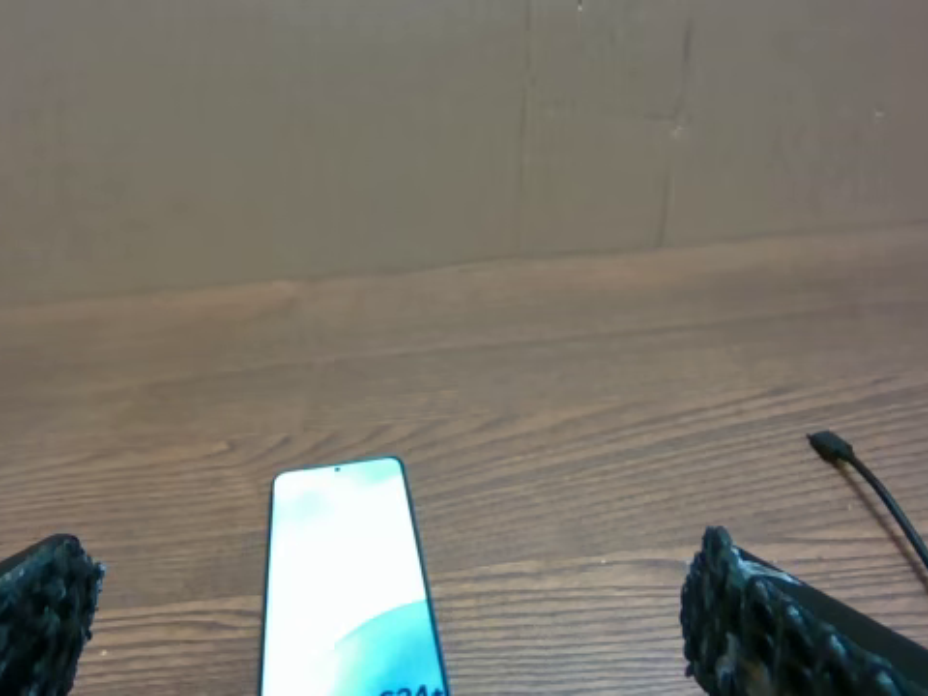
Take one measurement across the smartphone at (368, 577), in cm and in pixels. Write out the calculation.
True size ≈ 7.4 cm
Endpoints: (267, 577), (424, 577)
Size in pixels = 424 - 267 = 157 px
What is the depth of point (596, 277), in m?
0.583
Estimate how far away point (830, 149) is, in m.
0.604
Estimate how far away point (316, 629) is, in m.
0.271
